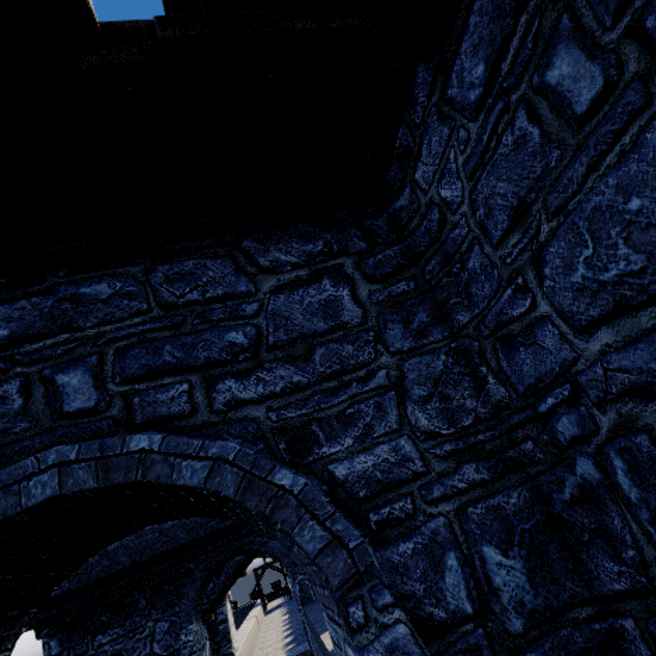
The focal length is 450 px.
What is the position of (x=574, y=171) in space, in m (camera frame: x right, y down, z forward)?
(1.25, -0.79, 2.15)

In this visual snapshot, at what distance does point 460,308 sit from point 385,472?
1.37 m

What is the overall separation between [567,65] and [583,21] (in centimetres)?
18

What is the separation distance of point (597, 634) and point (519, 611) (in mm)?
478

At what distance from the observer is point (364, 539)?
2819mm

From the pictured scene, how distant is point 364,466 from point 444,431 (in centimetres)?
66

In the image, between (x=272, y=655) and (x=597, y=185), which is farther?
(x=272, y=655)

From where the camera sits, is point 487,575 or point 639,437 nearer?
point 639,437

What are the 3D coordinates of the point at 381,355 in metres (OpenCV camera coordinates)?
(0.43, 0.22, 3.51)

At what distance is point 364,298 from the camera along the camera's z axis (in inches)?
147

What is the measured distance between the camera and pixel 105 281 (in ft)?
11.8

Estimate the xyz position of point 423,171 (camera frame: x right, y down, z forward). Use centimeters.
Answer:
(78, -126, 351)

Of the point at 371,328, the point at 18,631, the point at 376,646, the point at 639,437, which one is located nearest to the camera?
the point at 639,437

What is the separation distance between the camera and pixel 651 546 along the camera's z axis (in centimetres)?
233

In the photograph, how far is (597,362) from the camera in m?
2.34

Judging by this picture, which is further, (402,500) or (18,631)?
(18,631)

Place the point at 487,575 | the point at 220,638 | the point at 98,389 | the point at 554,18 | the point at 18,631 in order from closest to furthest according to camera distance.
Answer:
the point at 554,18, the point at 487,575, the point at 98,389, the point at 18,631, the point at 220,638

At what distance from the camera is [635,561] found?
8.10ft

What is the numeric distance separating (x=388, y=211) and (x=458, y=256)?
97 cm

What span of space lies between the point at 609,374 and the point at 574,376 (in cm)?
26

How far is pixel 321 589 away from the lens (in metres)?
3.37

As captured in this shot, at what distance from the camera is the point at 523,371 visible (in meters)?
2.98

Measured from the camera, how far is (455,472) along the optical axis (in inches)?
123
